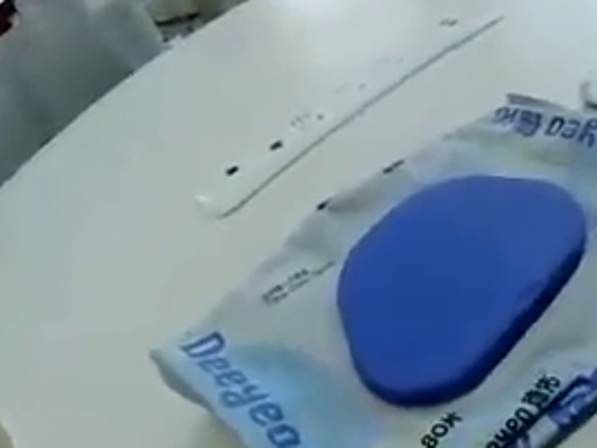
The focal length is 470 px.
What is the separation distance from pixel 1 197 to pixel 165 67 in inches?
12.83

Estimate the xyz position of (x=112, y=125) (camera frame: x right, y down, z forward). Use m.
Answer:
(-0.238, -0.131, 0.564)

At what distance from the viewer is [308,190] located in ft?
0.859

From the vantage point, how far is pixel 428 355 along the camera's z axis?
0.142 m

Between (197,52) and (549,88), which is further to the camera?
(197,52)

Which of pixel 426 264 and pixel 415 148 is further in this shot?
pixel 415 148

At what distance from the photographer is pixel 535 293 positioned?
143 millimetres

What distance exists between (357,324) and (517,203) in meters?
0.081

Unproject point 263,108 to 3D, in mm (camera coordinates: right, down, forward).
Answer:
(-29, -95, 378)

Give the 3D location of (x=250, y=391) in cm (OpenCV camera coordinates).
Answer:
(-1.7, 5.5, 14.9)

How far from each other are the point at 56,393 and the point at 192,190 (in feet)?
0.527

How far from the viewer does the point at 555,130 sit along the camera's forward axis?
19.5 centimetres

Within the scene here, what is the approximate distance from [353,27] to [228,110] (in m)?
0.157

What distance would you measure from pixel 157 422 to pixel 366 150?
182mm

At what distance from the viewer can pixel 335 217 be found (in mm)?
205

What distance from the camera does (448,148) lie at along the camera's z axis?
219 mm

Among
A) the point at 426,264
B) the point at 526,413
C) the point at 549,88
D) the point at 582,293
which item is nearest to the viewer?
the point at 526,413

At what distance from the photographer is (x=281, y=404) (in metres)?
0.145

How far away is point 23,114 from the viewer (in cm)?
89.2

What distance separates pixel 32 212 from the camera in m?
0.483

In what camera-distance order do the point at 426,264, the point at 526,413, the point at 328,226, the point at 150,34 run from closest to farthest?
the point at 526,413 → the point at 426,264 → the point at 328,226 → the point at 150,34

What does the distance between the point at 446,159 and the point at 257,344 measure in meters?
0.121

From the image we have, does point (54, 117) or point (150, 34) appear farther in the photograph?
point (150, 34)
